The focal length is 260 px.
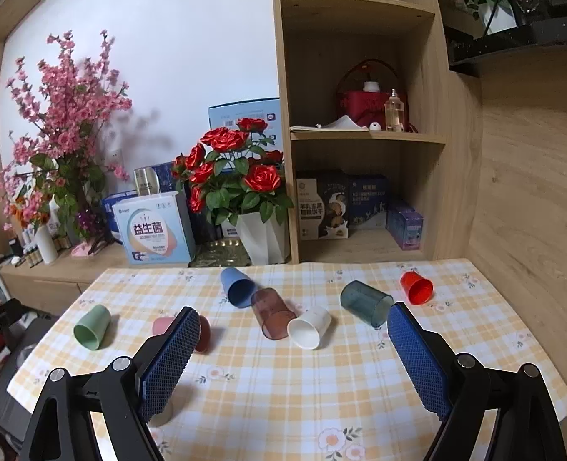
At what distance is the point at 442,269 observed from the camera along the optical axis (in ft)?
2.01

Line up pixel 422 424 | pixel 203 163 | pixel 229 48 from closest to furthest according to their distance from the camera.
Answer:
1. pixel 422 424
2. pixel 203 163
3. pixel 229 48

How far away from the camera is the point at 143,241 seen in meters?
0.81

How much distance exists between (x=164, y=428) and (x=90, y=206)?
111.3cm

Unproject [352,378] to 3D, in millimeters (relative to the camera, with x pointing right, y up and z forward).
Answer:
(111, -237, 356)

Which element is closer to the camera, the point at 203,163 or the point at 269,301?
the point at 269,301

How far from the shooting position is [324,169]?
3.090 feet

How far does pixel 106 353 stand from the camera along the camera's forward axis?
1.341 ft

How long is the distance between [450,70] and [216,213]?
74.2 centimetres

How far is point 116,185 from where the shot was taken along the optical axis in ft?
3.41

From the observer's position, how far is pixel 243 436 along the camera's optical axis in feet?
0.90

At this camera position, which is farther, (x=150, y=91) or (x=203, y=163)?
(x=150, y=91)

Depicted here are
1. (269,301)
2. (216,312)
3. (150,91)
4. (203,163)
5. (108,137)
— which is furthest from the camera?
(108,137)

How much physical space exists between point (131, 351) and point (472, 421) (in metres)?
0.57

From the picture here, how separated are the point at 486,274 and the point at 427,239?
223 mm

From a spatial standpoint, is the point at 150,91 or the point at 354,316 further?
the point at 150,91

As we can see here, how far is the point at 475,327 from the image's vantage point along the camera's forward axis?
398 millimetres

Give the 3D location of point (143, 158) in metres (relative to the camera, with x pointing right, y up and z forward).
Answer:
(-0.616, 0.321, 0.987)

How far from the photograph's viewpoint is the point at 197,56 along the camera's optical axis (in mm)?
812

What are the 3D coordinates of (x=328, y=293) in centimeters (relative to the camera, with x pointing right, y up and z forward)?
(10.5, -14.6, 58.5)

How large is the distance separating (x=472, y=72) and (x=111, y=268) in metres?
1.36

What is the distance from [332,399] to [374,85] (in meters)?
0.85

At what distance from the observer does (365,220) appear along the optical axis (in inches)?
36.84
